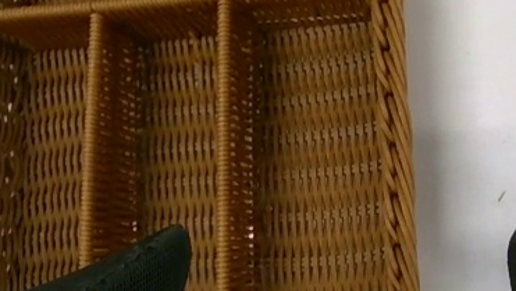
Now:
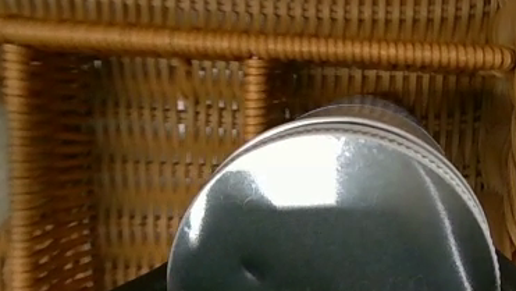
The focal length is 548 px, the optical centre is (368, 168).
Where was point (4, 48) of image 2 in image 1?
[91, 15]
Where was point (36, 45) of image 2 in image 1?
[107, 12]
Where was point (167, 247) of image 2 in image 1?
[185, 160]
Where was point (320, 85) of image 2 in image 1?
[278, 41]
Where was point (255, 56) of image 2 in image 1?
out of view
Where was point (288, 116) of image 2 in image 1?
[258, 60]
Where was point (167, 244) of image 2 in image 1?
[185, 158]
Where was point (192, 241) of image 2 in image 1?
moved
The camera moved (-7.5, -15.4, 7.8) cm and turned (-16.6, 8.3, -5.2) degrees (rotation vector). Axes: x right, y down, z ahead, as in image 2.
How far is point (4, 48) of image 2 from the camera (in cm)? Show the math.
Same point in image 1: (91, 15)
Lens distortion: too large to triangulate
Depth ≈ 18.2 cm
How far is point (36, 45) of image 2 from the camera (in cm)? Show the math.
Same point in image 1: (107, 12)
Lens distortion: small
Without the rotation = (107, 12) rotated by (16.6, -8.3, 5.2) degrees = (-23, -242)
Parallax in y = -242 − 45 = -287 px
Pixels from centre = -242 − 168 = -410 px
Depth = (focal length × move down − pixels from centre × move ahead) / parallax = (548 × (-15.4) − (-410) × 7.8) / (-287) = (-8439.2 − (-3198)) / (-287) = -5241.2 / (-287) = 18.3 cm
